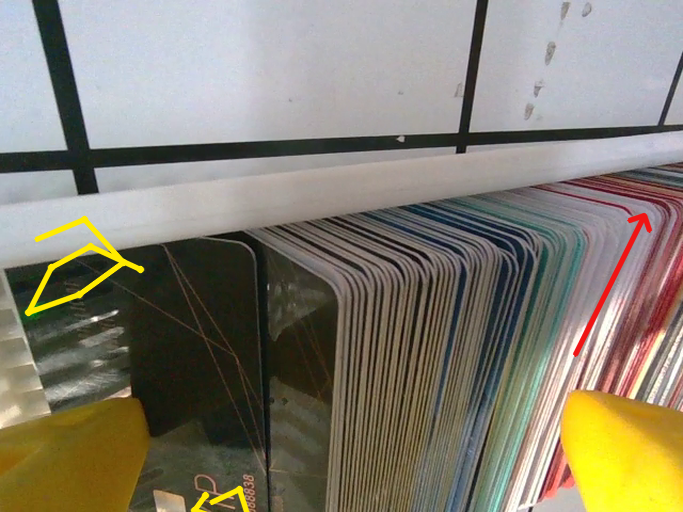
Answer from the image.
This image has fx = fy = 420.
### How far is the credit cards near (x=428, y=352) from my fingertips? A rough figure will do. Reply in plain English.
Straight-line range from the fingertips to the credit cards near (x=428, y=352): 3 centimetres.

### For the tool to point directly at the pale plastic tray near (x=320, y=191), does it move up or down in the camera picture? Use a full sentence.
Judging by the wrist camera, the tool tip reaches alignment with the pale plastic tray near (x=320, y=191) by moving up.

